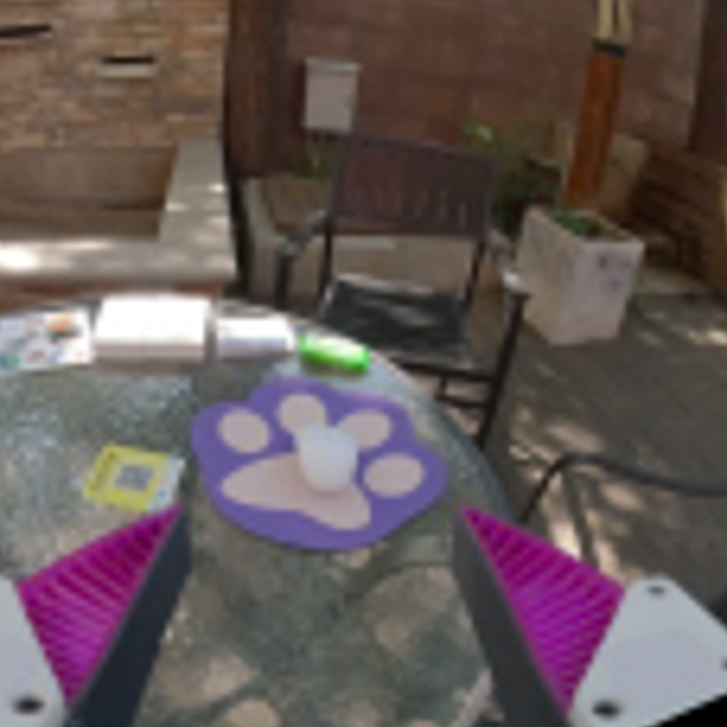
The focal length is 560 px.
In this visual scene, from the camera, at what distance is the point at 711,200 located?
325.8 centimetres

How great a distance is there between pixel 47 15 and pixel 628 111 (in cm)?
428.5

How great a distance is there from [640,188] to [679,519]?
328.6cm

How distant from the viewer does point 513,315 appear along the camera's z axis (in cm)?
125.7

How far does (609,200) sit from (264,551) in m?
4.213

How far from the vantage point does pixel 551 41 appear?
11.237 feet

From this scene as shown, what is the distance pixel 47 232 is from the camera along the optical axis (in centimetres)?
257.5

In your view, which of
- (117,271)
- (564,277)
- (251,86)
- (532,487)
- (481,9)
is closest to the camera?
(117,271)

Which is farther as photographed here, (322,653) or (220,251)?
(220,251)

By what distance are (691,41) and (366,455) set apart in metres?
5.060

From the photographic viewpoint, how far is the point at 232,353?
726mm

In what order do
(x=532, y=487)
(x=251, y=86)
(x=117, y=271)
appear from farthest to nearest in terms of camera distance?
(x=251, y=86) → (x=532, y=487) → (x=117, y=271)

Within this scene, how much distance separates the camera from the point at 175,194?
2.059 m

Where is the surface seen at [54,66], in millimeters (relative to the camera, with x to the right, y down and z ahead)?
(-1772, -1687, 2519)

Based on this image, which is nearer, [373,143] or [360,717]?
[360,717]

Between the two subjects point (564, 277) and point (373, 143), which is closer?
point (373, 143)

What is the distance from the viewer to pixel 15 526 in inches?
17.00

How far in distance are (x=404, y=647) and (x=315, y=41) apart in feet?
11.505

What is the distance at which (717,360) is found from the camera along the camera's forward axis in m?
2.534

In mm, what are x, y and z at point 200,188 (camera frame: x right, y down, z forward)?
(-675, -728, 2179)

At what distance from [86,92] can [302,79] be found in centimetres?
137.0

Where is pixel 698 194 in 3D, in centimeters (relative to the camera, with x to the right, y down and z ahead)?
(246.6, -114.9, 338.0)

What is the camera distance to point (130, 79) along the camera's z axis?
8.876 ft
